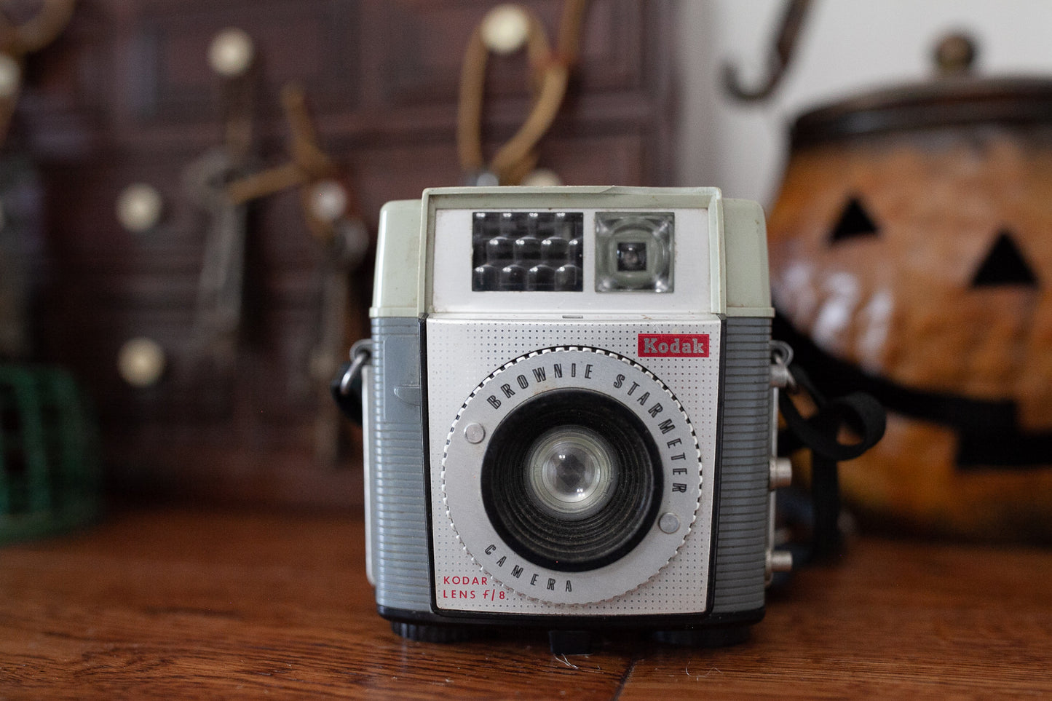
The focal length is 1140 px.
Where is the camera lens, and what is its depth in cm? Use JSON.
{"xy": [571, 479], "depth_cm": 24.9}
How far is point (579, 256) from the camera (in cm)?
25.1
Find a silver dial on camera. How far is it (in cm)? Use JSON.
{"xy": [572, 474], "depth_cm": 24.9}
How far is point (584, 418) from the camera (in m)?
0.25
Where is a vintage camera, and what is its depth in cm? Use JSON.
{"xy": [569, 415], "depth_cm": 24.7}
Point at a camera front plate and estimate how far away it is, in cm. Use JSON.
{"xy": [608, 357], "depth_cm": 24.3}
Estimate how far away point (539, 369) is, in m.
0.24
